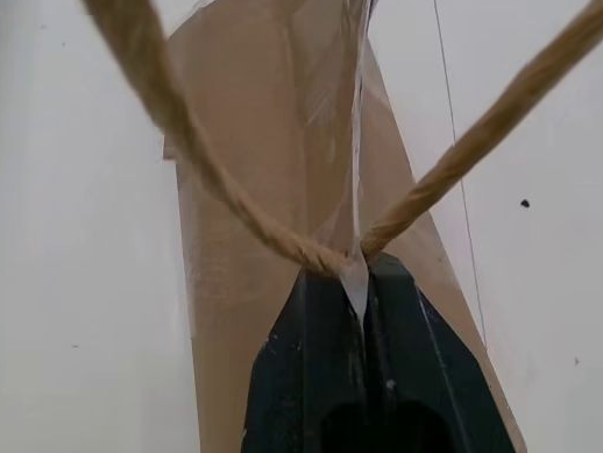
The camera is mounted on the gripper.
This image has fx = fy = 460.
Identify whichever of the spot at pixel (x=144, y=250) and the spot at pixel (x=356, y=304) lies farther from the camera. Answer in a sentence.
It's the spot at pixel (x=144, y=250).
Which sits closer to the camera, the spot at pixel (x=167, y=312) or the spot at pixel (x=309, y=263), in this frame? Tell me briefly.
Going with the spot at pixel (x=309, y=263).
From where this photo was taken, how far away is the spot at pixel (x=20, y=30)? Answer in cm. Answer in a sentence.
That's 20.1 cm.
Looking at this photo, what's the depth of the spot at pixel (x=12, y=115)? Answer in cm. Answer in a sentence.
The depth is 18.9 cm.
Determine whether the spot at pixel (x=157, y=204) is positioned at a distance of less than 41 cm from the camera.
Yes.
